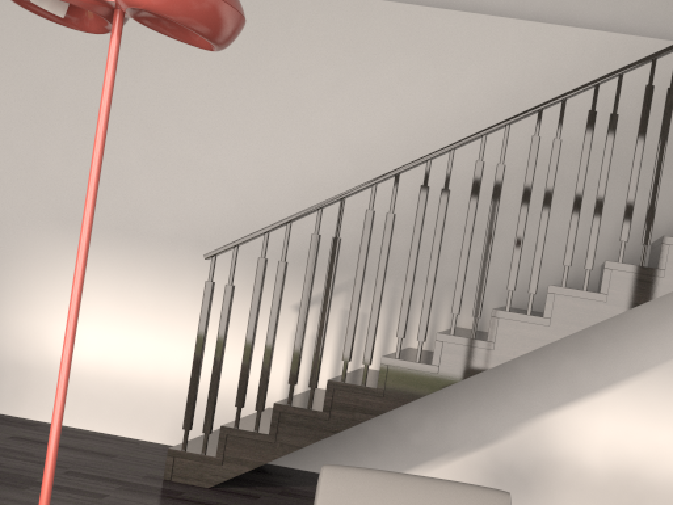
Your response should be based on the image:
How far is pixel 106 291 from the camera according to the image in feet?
25.2

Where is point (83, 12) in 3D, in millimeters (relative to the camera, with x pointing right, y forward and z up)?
(-399, 1916, 380)

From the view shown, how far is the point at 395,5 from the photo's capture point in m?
7.34

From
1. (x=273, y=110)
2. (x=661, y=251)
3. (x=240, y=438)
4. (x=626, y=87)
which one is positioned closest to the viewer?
(x=661, y=251)

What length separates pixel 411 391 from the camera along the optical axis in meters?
6.25

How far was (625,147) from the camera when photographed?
276 inches

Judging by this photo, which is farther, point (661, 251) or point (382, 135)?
point (382, 135)

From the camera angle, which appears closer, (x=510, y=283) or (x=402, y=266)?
(x=510, y=283)

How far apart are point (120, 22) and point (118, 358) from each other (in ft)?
19.9

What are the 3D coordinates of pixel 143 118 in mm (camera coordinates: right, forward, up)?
(-1226, 7665, 853)

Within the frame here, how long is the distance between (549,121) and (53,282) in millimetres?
3356

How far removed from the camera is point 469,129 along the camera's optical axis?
7.22 m

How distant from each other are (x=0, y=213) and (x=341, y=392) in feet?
9.38

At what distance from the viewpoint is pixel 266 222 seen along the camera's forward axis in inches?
294

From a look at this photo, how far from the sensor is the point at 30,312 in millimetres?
7782

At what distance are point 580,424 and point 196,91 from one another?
3.22 metres

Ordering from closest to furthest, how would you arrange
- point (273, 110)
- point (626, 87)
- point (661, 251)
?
point (661, 251) → point (626, 87) → point (273, 110)

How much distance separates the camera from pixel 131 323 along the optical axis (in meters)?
7.64

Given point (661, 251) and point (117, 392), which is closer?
point (661, 251)

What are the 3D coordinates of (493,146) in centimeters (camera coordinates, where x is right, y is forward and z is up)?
(98, 719, 66)

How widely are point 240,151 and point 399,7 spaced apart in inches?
53.2

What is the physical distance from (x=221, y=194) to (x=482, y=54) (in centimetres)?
187

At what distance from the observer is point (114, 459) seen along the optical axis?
271 inches
